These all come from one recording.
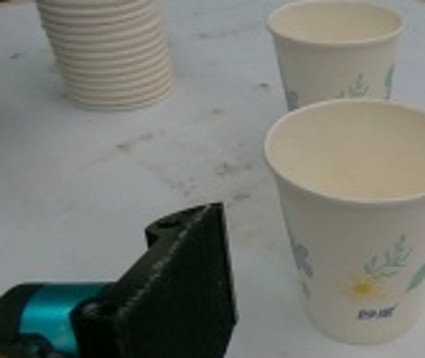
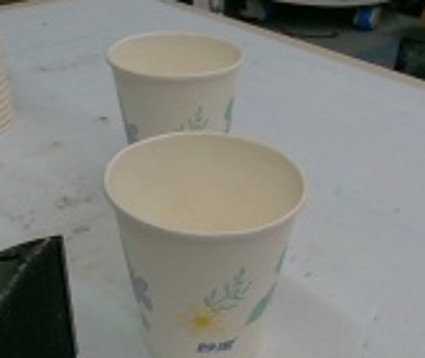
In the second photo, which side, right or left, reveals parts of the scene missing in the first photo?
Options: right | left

right

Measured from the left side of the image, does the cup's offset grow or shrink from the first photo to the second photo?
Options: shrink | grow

shrink

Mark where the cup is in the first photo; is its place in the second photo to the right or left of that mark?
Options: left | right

left

